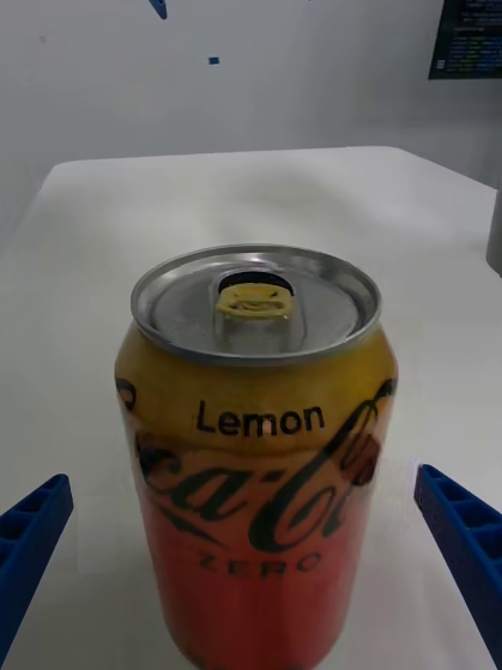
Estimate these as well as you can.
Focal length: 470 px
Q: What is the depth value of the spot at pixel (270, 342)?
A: 8.8 centimeters
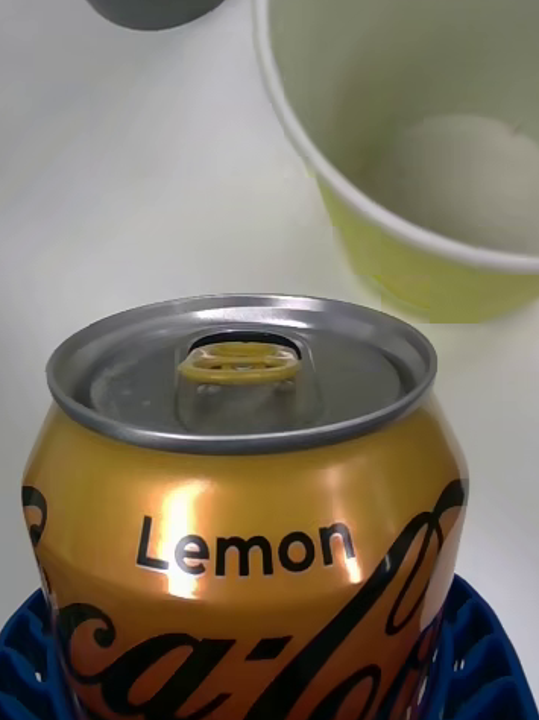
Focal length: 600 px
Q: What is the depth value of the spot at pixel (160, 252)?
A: 46.5 centimeters
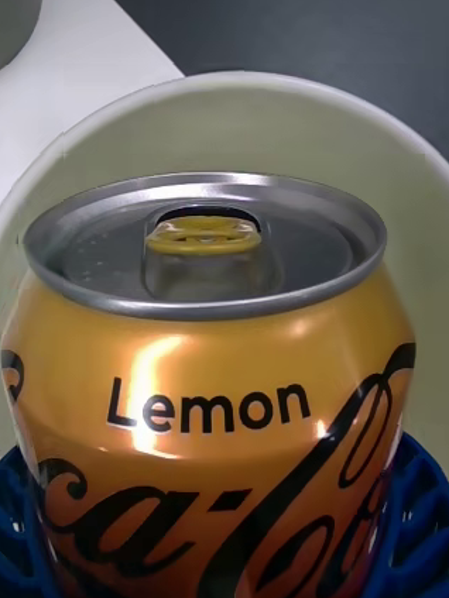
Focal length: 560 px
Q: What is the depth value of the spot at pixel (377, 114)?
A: 20.1 centimeters
